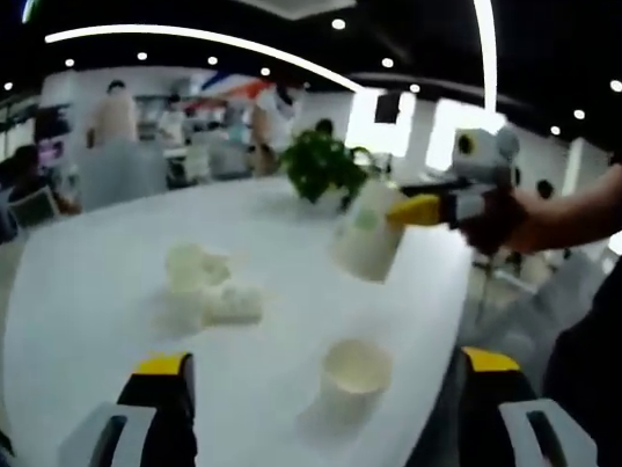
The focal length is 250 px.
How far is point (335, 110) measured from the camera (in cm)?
562.7

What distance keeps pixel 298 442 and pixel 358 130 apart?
20.091ft

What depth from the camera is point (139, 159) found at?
0.922 metres

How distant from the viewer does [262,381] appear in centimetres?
27.5

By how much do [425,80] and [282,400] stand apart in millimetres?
5236

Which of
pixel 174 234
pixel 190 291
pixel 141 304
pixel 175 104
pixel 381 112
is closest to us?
pixel 190 291

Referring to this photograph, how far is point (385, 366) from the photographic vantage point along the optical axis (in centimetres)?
22.4

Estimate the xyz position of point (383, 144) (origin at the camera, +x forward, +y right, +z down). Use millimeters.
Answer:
(5255, 1652, -2070)

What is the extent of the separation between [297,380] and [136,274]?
0.408 metres

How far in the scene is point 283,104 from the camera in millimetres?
1512

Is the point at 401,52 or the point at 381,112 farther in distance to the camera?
the point at 401,52

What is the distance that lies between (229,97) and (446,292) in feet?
18.645

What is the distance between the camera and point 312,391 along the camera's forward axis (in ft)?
0.889

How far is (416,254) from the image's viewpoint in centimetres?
71.2

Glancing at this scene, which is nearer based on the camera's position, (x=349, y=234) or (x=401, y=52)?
(x=349, y=234)

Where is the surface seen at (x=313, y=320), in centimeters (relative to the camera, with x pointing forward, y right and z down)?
(40.2, 0.4, 14.7)

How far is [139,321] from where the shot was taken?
1.049 ft

